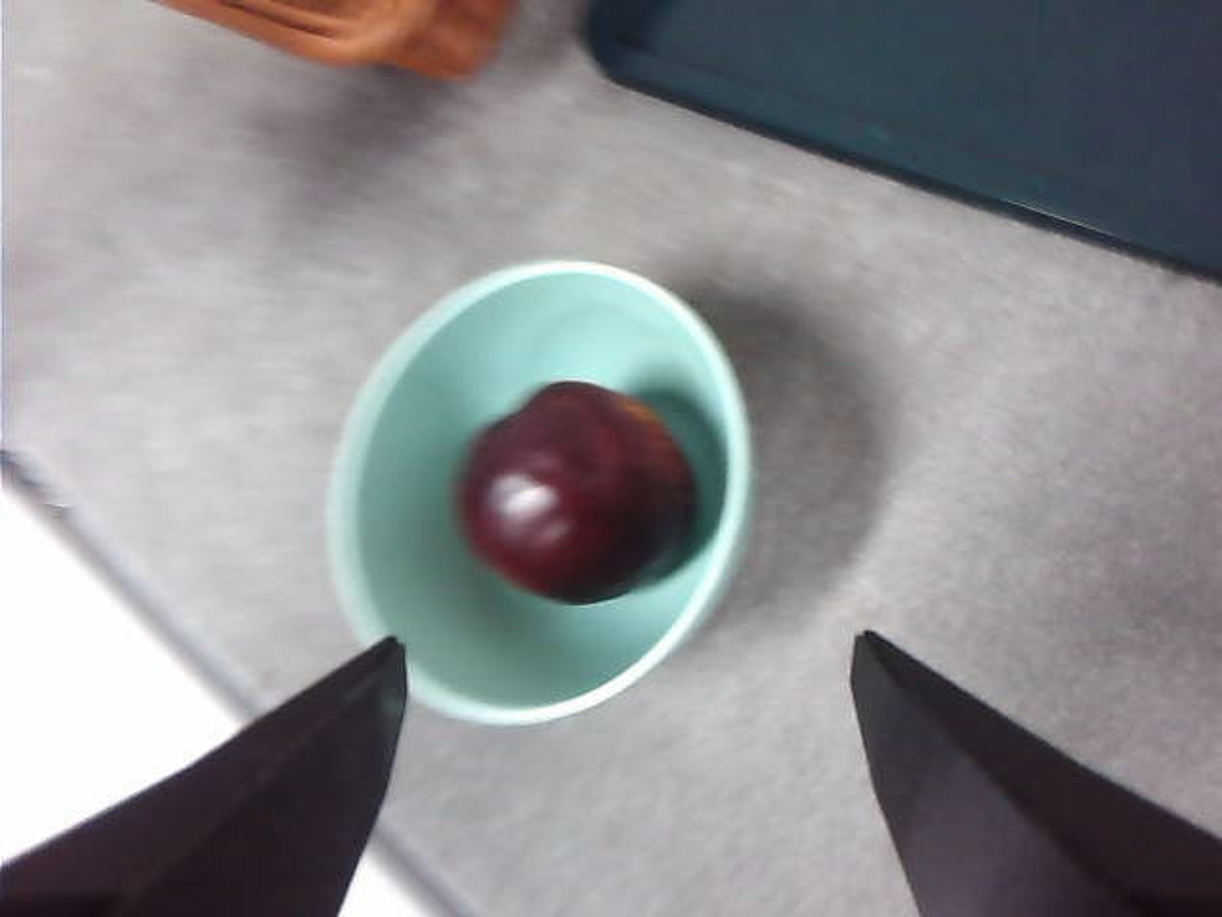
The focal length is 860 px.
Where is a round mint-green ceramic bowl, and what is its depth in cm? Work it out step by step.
Pixel: (499, 654)
Edges: (369, 640), (714, 338)
Span in pixels = √((714 − 369)² + (640 − 338)²) = 459 px
True span ≈ 12.4 cm
Distance = focal length × true span / span in pixels = 860 × 12.4 / 459 = 23.2 cm
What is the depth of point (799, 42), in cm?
28.0
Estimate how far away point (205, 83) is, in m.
0.406
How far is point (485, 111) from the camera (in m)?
0.332
